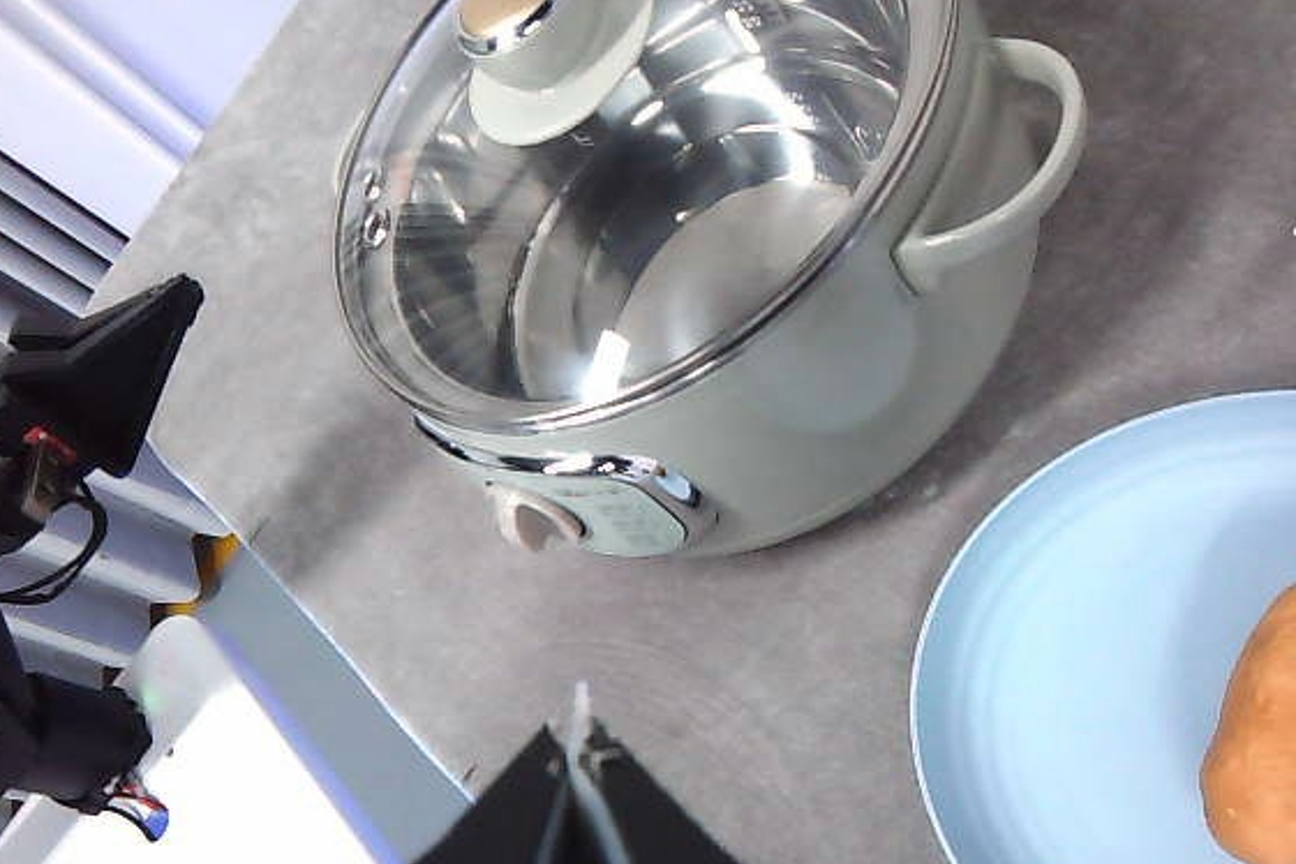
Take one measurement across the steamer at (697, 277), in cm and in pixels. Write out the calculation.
Actual size ≈ 25.7 cm
Edges: (336, 277), (1031, 277)
Size in the image = 1031 - 336 = 695 px
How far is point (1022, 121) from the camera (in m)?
0.307
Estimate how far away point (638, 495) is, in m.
0.357
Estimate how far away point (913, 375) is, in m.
0.339
